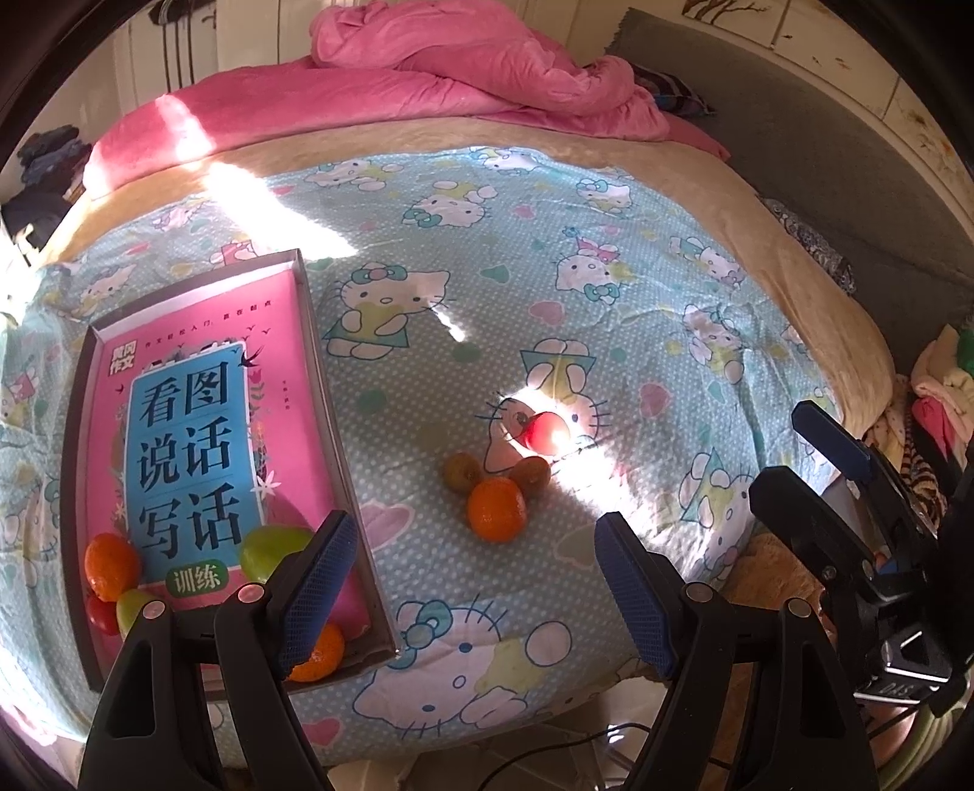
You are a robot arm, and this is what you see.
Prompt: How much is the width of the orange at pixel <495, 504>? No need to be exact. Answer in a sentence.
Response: To grasp the orange at pixel <495, 504>, the gripper must open about 34 mm.

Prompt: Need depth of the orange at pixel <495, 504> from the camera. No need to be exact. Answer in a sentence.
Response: The orange at pixel <495, 504> lies at roughly 208 mm from the camera.

